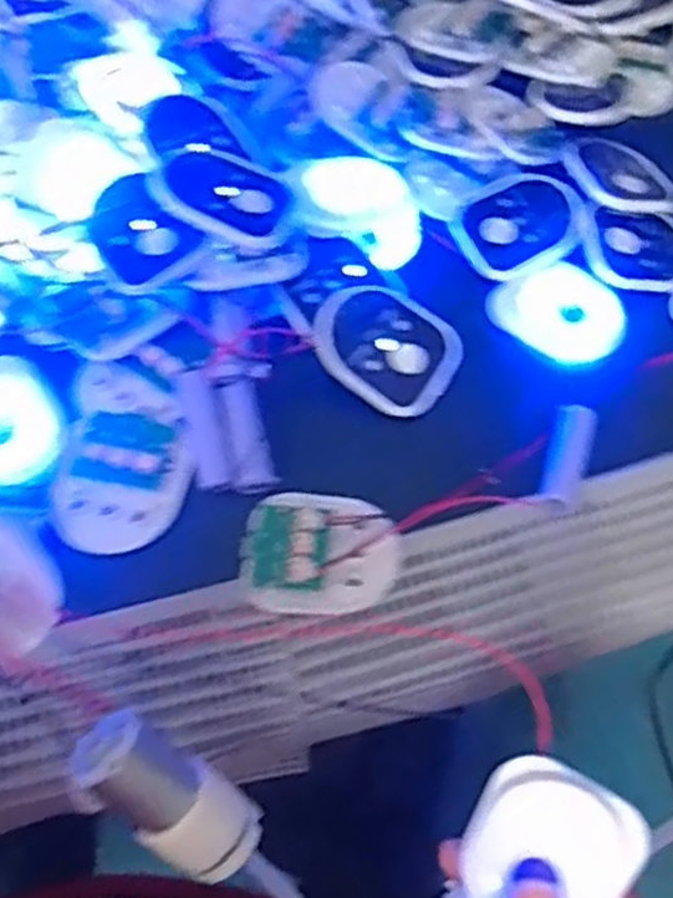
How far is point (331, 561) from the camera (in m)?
0.350
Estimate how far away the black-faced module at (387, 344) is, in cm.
40.1
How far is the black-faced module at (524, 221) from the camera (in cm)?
43.4
